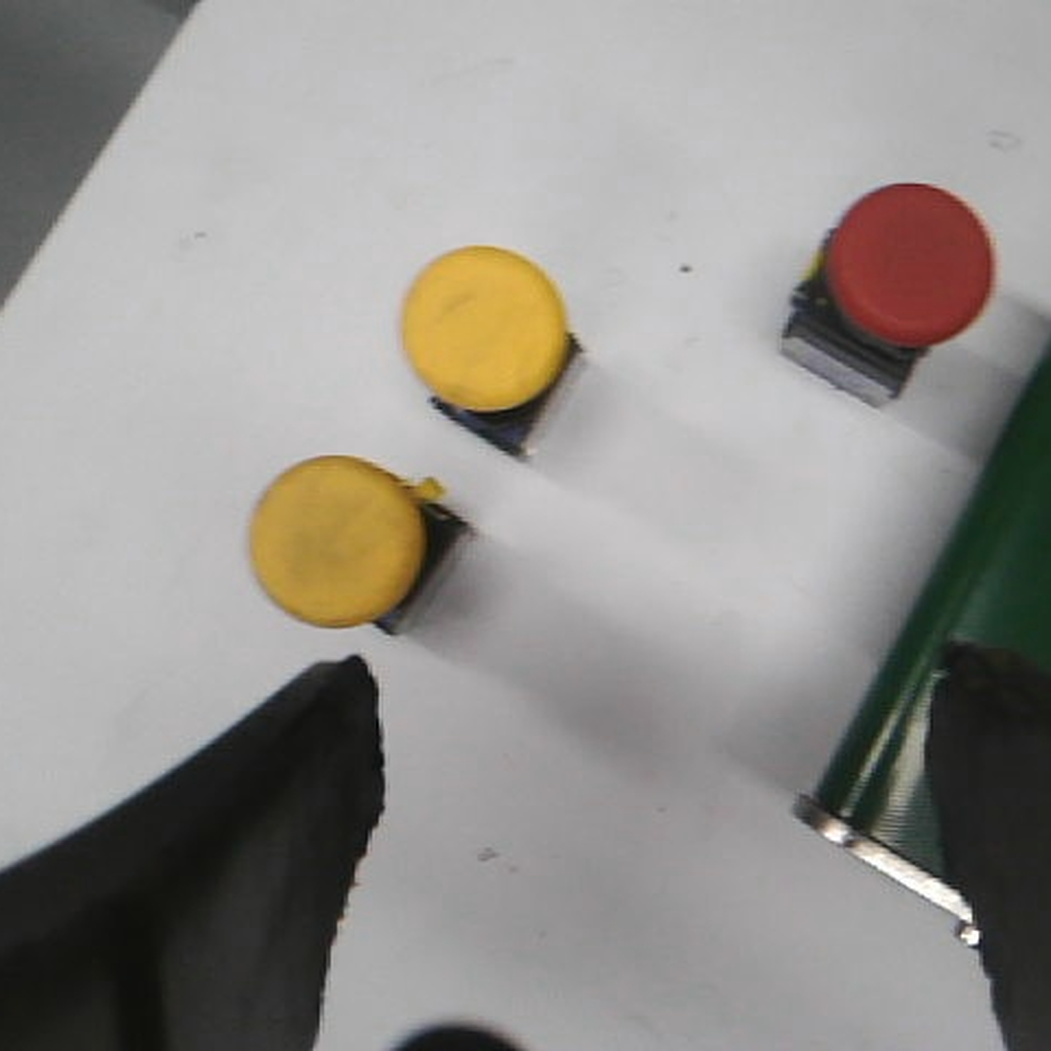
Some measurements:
Picture this frame reflected across its horizontal center line. On which side of the red button @ 907,263, right or left, does the yellow button @ 484,327 land?
left
Between the claim that the red button @ 907,263 is further left than the yellow button @ 484,327 and the claim that the yellow button @ 484,327 is further left than the red button @ 907,263, which is correct, the second claim or the first claim?
the second claim
